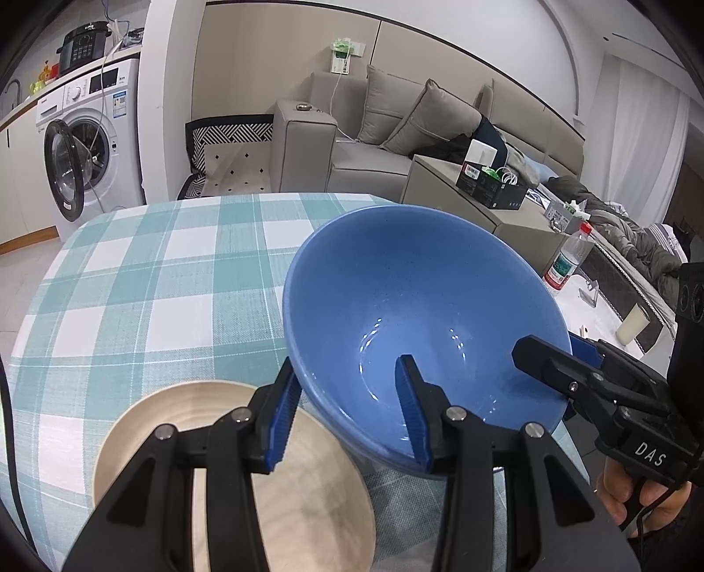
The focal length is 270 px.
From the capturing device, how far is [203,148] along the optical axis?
1296 millimetres

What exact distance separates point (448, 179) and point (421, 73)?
4.321 ft

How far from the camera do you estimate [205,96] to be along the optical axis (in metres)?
1.089

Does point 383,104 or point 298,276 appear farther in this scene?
point 383,104

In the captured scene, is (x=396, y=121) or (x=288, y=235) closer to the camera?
(x=288, y=235)

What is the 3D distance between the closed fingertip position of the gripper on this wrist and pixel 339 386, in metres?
0.022

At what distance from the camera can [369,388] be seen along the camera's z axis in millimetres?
163

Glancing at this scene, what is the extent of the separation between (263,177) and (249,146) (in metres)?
0.240

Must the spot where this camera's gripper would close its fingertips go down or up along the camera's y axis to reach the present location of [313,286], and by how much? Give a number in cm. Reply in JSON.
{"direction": "up", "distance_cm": 3.8}

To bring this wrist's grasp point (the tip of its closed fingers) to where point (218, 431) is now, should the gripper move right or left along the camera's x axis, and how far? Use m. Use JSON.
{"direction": "left", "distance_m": 0.040}

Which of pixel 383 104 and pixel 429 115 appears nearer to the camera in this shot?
pixel 429 115

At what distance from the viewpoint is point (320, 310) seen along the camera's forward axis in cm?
14.6

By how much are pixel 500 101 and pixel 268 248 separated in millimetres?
2112

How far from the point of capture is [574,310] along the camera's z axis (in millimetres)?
584

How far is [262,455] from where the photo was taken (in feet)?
0.214

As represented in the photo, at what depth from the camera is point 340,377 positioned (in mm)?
149

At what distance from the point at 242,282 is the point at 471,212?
552mm

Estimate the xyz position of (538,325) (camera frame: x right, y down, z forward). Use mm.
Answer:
(127, 23, 149)

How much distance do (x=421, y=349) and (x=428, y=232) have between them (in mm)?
86

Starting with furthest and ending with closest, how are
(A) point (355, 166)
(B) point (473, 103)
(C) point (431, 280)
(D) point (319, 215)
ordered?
1. (B) point (473, 103)
2. (A) point (355, 166)
3. (D) point (319, 215)
4. (C) point (431, 280)

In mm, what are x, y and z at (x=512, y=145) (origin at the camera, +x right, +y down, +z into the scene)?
(975, -882, 1233)

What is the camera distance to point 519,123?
1.553 metres

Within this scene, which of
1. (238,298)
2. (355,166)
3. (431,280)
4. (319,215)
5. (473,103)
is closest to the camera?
(431,280)

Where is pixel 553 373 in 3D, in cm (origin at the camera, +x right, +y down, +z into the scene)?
(10.0, 4.0, 10.1)

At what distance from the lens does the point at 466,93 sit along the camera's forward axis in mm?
1452

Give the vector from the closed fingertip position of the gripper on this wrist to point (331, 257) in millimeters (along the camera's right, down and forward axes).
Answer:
(-11, -55, 25)

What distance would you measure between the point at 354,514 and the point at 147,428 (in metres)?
0.167
